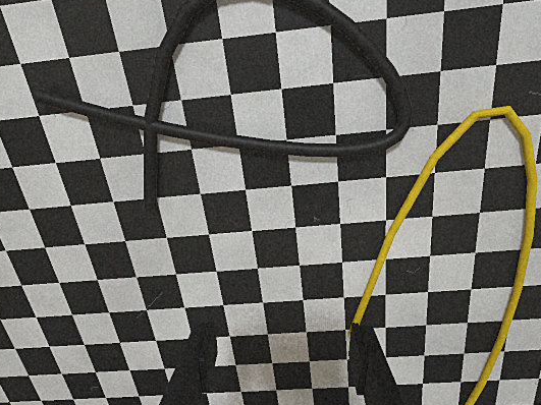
Seen from the camera, pixel (266, 317) lies at a depth of 6.7 in.
Of pixel (11, 115) and pixel (438, 343), the more distant from the viewpoint is pixel (438, 343).
Of pixel (8, 176) and pixel (69, 8), the more remote from the camera is pixel (8, 176).
Pixel (111, 185) and pixel (438, 343) are 6.6 in apart.
The range from the camera to pixel (58, 173) is 5.9 in.
The range from the camera to pixel (111, 185) is 5.9 in.
